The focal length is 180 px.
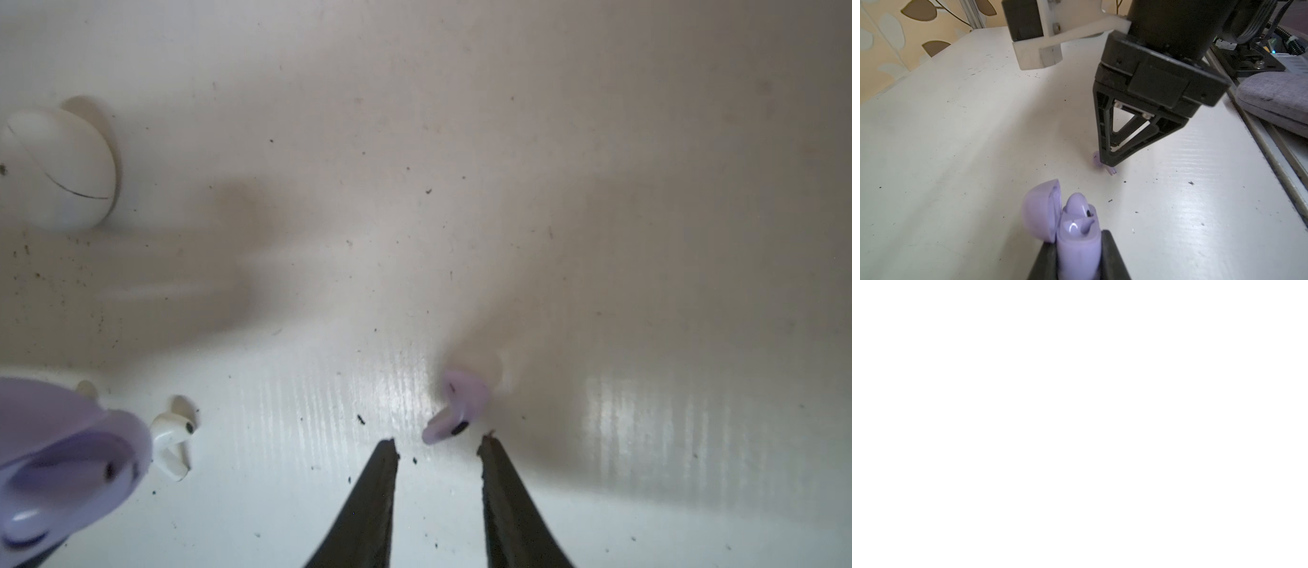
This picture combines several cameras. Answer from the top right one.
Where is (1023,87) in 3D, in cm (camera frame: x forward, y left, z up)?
(33.9, 11.8, 9.6)

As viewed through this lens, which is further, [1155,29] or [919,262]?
[919,262]

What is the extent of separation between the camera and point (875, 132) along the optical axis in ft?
0.981

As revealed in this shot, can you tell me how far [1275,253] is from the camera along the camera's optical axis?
13.8 centimetres

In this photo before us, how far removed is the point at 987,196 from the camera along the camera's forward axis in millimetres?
194

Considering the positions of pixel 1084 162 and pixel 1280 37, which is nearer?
pixel 1084 162

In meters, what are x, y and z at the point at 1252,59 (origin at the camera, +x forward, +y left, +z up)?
(0.295, -0.275, 0.123)

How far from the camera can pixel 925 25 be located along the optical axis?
1.705 feet

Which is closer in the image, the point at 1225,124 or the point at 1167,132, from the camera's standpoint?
the point at 1167,132

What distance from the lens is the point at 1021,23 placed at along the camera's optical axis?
0.408 feet

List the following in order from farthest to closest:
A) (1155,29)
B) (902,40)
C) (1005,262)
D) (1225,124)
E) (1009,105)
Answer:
1. (902,40)
2. (1009,105)
3. (1225,124)
4. (1005,262)
5. (1155,29)

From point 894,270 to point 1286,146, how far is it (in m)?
0.402

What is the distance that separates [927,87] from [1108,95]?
1.529 ft

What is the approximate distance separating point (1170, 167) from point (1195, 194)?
33mm

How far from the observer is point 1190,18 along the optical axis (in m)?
0.092

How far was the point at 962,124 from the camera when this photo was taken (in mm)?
285

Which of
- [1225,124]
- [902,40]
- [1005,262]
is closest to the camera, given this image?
[1005,262]

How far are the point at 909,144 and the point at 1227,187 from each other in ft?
1.386

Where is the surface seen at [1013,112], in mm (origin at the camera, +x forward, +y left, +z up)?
(289, 118, 43)

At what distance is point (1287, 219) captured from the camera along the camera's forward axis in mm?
152

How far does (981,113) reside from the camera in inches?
11.74

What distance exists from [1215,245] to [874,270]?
0.986 feet

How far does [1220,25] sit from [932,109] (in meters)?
0.424
